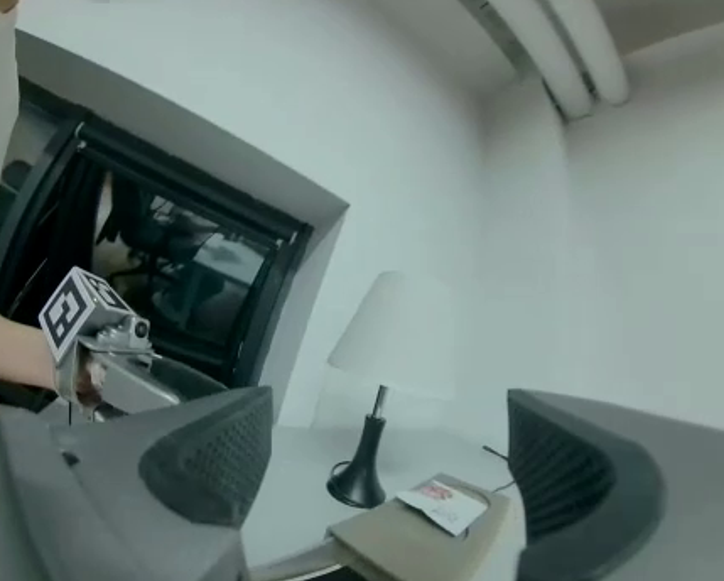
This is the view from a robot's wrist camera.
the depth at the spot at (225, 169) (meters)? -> around 0.701 m
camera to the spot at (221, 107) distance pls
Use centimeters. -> around 53.3 cm
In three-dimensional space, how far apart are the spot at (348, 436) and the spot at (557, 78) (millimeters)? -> around 1748 mm
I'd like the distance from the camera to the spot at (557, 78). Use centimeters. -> around 80.5 cm
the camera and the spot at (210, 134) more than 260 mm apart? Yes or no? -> yes
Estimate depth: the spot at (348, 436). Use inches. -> around 24.7 in
